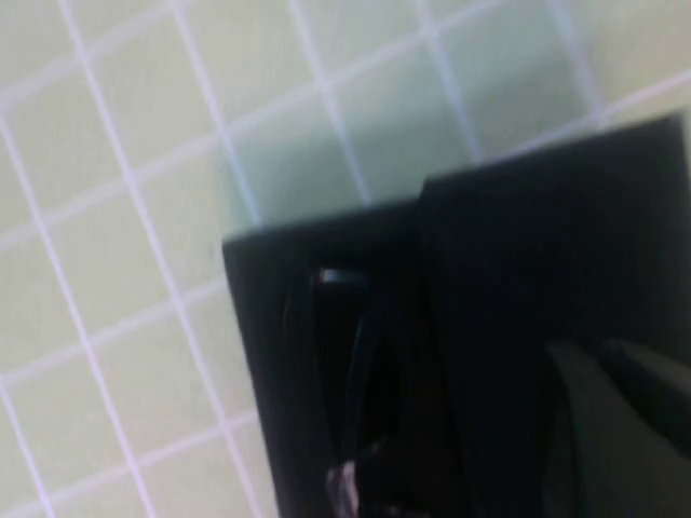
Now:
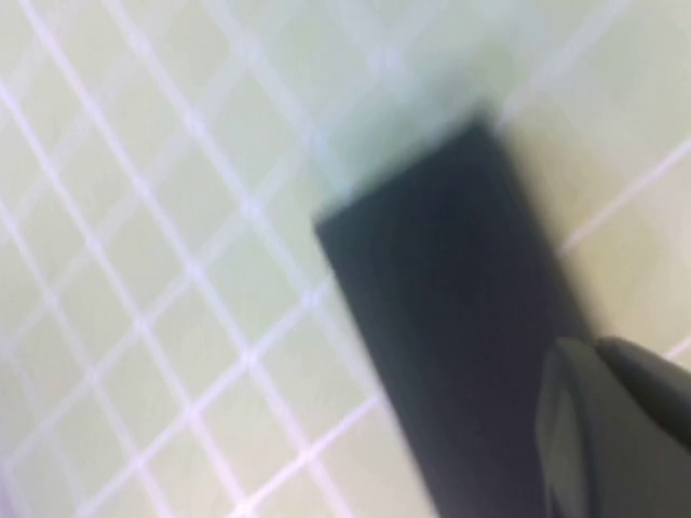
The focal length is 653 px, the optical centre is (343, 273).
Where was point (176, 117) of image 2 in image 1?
[62, 36]
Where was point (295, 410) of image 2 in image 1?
[124, 413]
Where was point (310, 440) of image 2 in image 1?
[133, 449]
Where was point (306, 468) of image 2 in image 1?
[120, 476]
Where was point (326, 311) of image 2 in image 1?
[189, 318]
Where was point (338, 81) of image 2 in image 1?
[271, 73]
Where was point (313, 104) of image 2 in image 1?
[236, 87]
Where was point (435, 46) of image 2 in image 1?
[386, 79]
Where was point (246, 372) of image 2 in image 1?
[76, 358]
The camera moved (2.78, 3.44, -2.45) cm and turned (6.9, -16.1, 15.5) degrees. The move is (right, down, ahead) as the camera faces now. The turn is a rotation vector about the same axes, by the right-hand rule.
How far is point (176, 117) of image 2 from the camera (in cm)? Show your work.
Same point in image 1: (62, 36)
Lens distortion: small
With the camera's turn undone = (62, 36) rotated by (-6.9, 16.1, -15.5) degrees = (228, 187)
Disparity in y = 187 - 117 = 70 px
Pixels from centre = 187 - 273 = -86 px
Depth = (focal length * move down - pixels from centre * move ahead) / disparity = (653 * 3.44 - (-86) * (-2.45)) / 70 = (2246.32 - 210.7) / 70 = 2035.62 / 70 = 29.1 cm
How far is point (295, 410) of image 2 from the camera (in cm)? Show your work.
Same point in image 1: (124, 413)
Lens distortion: small
With the camera's turn undone = (124, 413) rotated by (-6.9, 16.1, -15.5) degrees = (364, 518)
Disparity in y = 518 - 410 = 108 px
Pixels from centre = 518 - 273 = 245 px
Depth = (focal length * move down - pixels from centre * move ahead) / disparity = (653 * 3.44 - 245 * (-2.45)) / 108 = (2246.32 - (-600.25)) / 108 = 2846.57 / 108 = 26.4 cm
